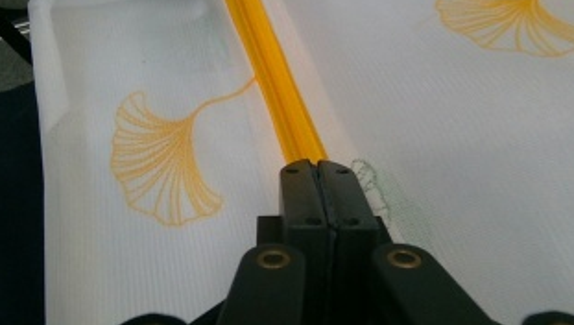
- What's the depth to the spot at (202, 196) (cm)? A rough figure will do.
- 13 cm
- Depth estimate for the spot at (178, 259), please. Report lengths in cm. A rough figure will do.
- 12 cm
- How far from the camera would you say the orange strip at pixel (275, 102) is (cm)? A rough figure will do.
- 14 cm
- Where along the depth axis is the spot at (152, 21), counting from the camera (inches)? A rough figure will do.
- 6 in
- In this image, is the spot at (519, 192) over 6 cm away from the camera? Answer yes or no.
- yes
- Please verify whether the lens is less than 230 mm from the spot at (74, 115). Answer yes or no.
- yes
